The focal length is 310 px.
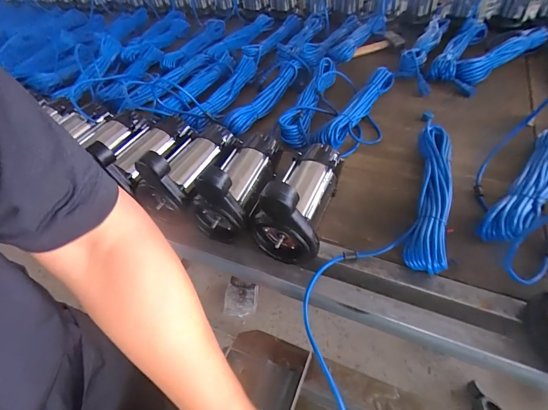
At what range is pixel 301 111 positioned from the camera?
78.2 centimetres

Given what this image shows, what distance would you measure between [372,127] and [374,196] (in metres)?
0.236

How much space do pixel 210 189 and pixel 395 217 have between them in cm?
35.6

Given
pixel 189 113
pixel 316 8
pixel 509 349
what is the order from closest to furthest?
pixel 509 349 → pixel 189 113 → pixel 316 8

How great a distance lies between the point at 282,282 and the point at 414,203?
0.301 meters

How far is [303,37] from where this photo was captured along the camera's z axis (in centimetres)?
106.7

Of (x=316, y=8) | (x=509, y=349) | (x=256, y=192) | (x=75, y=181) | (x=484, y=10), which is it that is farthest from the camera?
(x=316, y=8)

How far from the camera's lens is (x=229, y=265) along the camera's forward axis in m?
0.578

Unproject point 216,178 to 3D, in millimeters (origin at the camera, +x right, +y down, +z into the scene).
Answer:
(-89, -41, 492)

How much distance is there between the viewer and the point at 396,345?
1.157 m

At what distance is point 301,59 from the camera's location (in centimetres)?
98.1

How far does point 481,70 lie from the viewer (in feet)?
2.745

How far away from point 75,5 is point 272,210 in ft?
5.607

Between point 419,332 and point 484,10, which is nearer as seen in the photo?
point 419,332

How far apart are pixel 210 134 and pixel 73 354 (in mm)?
464

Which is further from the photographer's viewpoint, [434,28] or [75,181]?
[434,28]

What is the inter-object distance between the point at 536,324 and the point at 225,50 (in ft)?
3.480

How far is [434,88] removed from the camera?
2.778ft

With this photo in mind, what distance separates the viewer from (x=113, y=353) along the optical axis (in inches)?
18.71

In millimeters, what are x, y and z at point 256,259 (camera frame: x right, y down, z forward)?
(-32, 100, 576)

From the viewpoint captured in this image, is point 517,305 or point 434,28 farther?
point 434,28

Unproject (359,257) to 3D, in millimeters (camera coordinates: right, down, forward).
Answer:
(149, 92, 549)

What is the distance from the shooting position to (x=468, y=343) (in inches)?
17.36
